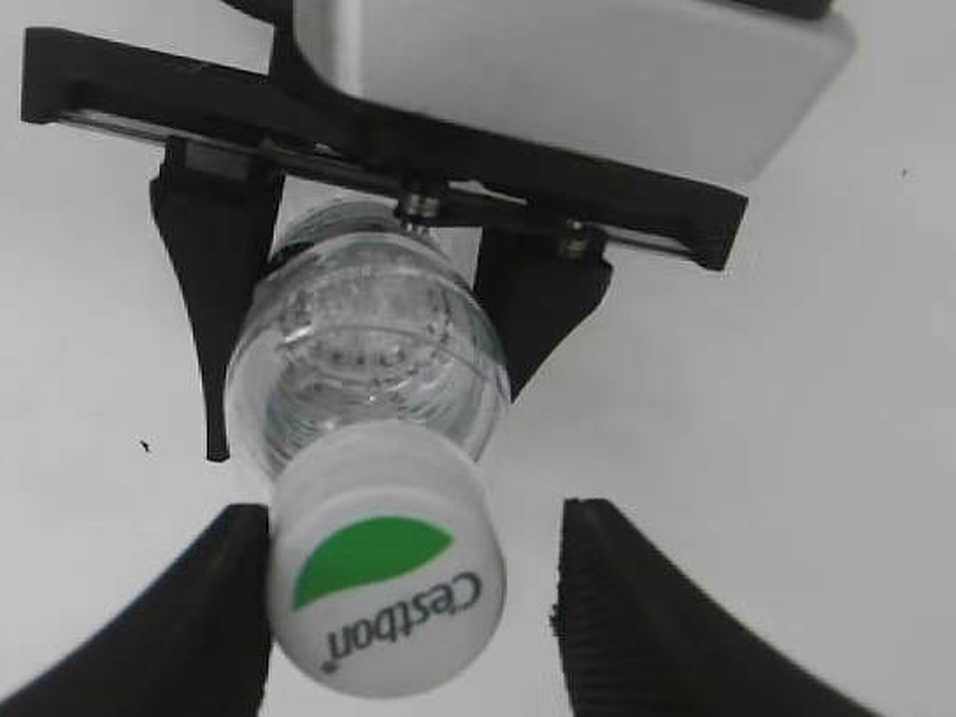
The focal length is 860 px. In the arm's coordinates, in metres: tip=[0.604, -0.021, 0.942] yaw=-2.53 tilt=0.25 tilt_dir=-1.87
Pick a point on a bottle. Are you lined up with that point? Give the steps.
Bottle: pixel (369, 377)
Where the gripper would land: (422, 568)
Offset right in the picture ≈ 0.000 m
Offset up in the picture ≈ 0.017 m
Picture right, in the arm's axes = (cos(yaw), sin(yaw)) = (cos(-2.53), sin(-2.53)) = (-0.819, -0.574)
Picture up, in the arm's axes = (-sin(yaw), cos(yaw)) = (0.574, -0.819)
Move = offset right × picture right + offset up × picture up = 0.000 × (-0.819, -0.574) + 0.017 × (0.574, -0.819) = (0.010, -0.014) m
Goal = tip + move = (0.604, -0.021) + (0.010, -0.014) = (0.614, -0.035) m
Length of the move = √(0.010² + (-0.014)²) = 0.017 m
Lined up (within 0.02 m)? 0.017 < 0.02, so yes
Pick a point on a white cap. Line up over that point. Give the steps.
White cap: pixel (385, 579)
Where the gripper would land: (422, 568)
Offset right in the picture ≈ -0.007 m
Offset up in the picture ≈ 0.005 m
Picture right, in the arm's axes = (cos(yaw), sin(yaw)) = (cos(-2.53), sin(-2.53)) = (-0.819, -0.574)
Picture up, in the arm's axes = (-sin(yaw), cos(yaw)) = (0.574, -0.819)
Move = offset right × picture right + offset up × picture up = -0.007 × (-0.819, -0.574) + 0.005 × (0.574, -0.819) = (0.009, 0.000) m
Goal = tip + move = (0.604, -0.021) + (0.009, 0.000) = (0.613, -0.021) m
Length of the move = √(0.009² + 0.000²) = 0.009 m
Lined up before the move (within 0.02 m)? 0.009 < 0.02, so yes
